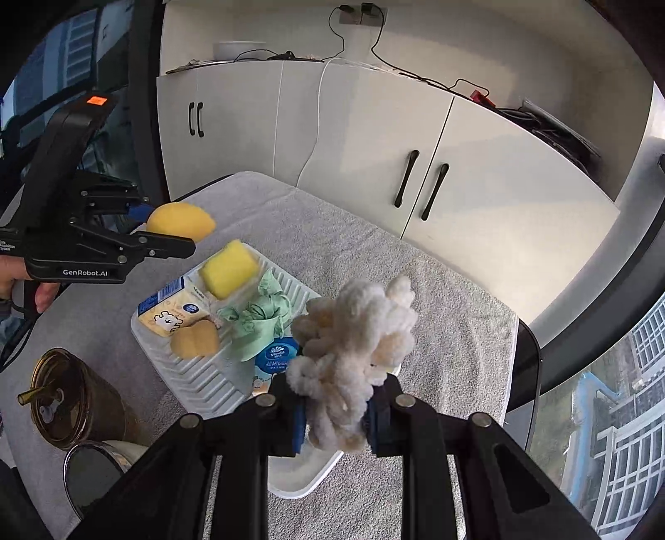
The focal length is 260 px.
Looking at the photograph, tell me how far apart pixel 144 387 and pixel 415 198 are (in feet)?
1.78

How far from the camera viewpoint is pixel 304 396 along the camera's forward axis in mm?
86

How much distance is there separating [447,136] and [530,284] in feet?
1.12

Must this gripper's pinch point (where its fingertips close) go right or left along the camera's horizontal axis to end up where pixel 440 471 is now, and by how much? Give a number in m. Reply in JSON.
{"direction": "right", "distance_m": 0.026}

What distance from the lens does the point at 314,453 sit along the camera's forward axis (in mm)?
206

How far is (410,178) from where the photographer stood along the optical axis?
45.0cm

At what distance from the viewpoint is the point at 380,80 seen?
13.66 inches

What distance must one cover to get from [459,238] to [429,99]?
27.9 cm

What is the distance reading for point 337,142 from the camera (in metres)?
0.48

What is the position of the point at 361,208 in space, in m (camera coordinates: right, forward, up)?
(0.065, 0.553, 0.179)

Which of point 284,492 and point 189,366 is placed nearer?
point 284,492

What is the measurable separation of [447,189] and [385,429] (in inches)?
18.27

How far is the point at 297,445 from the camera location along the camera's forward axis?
6.8 centimetres

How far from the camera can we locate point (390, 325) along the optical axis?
0.260 ft

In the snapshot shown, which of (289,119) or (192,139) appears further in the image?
(192,139)

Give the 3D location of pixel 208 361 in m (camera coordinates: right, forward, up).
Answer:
(-0.138, 0.252, -0.082)

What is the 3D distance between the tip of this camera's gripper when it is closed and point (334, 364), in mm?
50

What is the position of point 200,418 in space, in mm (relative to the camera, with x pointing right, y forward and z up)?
(-43, 67, -42)

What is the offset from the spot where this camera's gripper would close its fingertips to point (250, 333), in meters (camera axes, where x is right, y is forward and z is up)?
(-0.078, 0.099, -0.006)

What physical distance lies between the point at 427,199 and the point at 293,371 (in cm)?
46.8

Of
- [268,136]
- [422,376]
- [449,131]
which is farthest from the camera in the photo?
[268,136]

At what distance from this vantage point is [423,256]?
43.1 cm

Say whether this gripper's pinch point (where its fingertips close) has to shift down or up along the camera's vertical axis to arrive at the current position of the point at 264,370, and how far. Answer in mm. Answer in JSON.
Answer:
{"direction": "down", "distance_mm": 40}

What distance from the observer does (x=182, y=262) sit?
337 mm

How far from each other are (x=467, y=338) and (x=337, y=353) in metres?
0.31

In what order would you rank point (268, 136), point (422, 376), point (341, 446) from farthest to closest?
point (268, 136), point (422, 376), point (341, 446)
